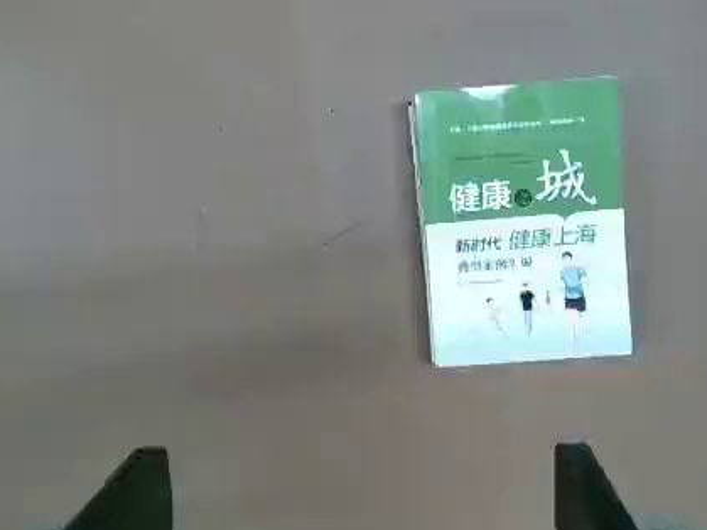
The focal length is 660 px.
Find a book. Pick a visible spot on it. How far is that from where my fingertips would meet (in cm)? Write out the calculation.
Where the fingertips would meet: at (368, 448), depth ≈ 15.6 cm
Book: at (520, 161), depth ≈ 55.8 cm
Ahead = object depth − fingertip depth = 55.8 − 15.6 = 40.2 cm
Right of the fingertips ≈ 10.8 cm
Down from the fingertips ≈ -10.4 cm
Straight-line distance = √(ahead² + right² + down²) = √(40.2² + 10.8² + (-10.4)²) = 42.9 cm
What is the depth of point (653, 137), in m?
0.599
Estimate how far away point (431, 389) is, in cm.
61.8
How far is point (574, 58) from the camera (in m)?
0.593
